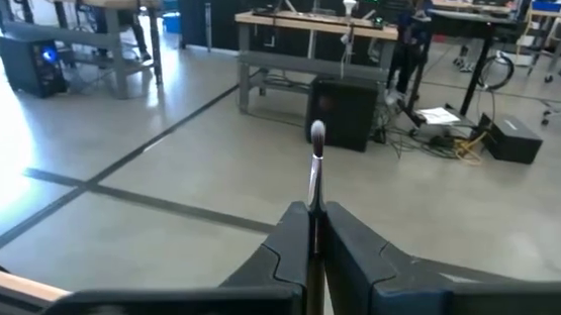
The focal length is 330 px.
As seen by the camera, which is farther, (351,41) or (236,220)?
(351,41)

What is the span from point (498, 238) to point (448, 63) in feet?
12.720

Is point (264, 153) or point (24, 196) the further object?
point (264, 153)

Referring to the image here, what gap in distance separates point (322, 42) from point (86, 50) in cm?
228.6

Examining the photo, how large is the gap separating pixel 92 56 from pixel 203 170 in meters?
1.977

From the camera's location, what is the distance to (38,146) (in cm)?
220.1

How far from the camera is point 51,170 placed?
1.971 meters

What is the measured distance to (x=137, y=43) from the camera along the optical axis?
3.348 metres

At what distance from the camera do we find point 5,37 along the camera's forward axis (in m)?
2.745

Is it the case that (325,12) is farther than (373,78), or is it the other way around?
(325,12)

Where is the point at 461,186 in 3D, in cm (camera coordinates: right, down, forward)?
(119.0, 18.9, 211.2)

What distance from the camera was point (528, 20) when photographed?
7.605 feet

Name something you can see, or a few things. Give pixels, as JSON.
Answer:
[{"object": "slim brush", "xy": [316, 176]}]

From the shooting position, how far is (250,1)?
8.929 feet

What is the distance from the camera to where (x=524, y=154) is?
96.53 inches

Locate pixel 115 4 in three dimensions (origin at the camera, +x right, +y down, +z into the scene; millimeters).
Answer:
(-1376, -1280, 2780)

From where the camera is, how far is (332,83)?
7.547 feet

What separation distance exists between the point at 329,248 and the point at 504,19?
2967mm
